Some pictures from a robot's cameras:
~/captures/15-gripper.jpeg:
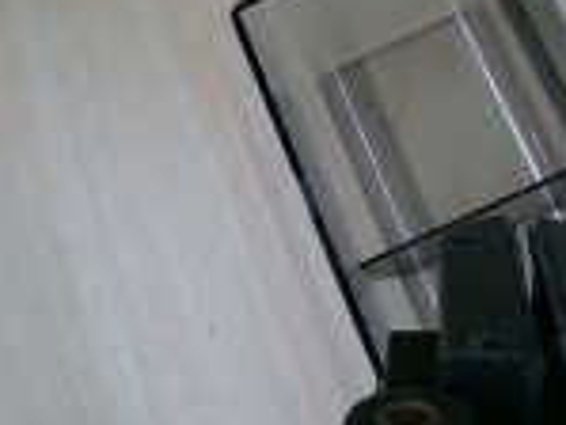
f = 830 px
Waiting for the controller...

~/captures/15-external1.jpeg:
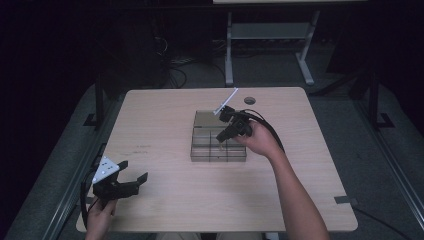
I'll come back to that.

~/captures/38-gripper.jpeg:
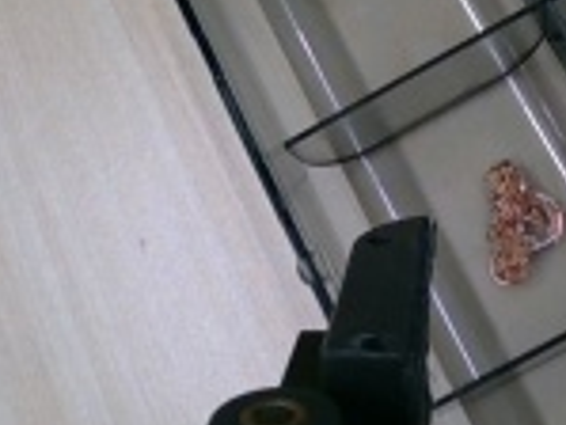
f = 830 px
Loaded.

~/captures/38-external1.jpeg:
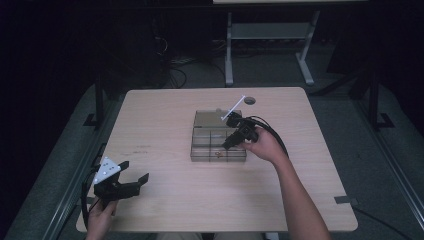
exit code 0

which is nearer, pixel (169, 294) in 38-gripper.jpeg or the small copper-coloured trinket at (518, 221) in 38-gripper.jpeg The small copper-coloured trinket at (518, 221) in 38-gripper.jpeg
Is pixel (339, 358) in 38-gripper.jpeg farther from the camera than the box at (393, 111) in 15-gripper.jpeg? No
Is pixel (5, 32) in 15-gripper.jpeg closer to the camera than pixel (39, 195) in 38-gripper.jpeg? No
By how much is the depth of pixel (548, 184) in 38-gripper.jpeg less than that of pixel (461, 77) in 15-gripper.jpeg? 4.3 cm
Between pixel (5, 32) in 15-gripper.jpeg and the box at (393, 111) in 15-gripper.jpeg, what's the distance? 12.2 cm
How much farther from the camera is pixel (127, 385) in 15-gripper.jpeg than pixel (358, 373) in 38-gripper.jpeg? 15.3 cm
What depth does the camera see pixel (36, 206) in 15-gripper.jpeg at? 24.7 cm
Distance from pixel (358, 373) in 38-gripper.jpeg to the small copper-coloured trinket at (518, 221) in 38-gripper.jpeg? 10.8 cm
